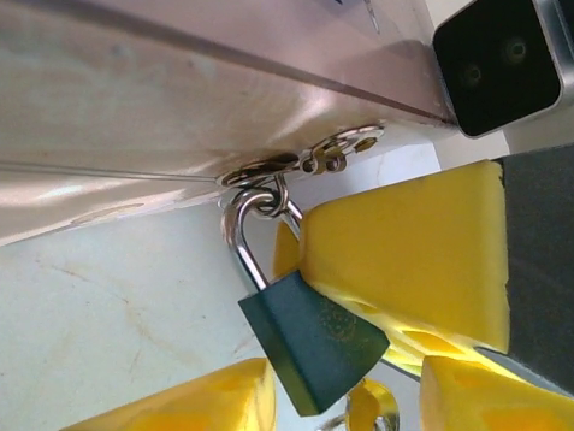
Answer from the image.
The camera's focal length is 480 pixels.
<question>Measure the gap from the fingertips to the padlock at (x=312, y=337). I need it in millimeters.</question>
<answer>12 millimetres</answer>
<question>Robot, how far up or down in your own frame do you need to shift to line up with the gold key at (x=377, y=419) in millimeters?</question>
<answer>Down: 9 millimetres</answer>
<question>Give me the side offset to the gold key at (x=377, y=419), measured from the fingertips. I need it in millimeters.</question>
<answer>Right: 6 millimetres</answer>
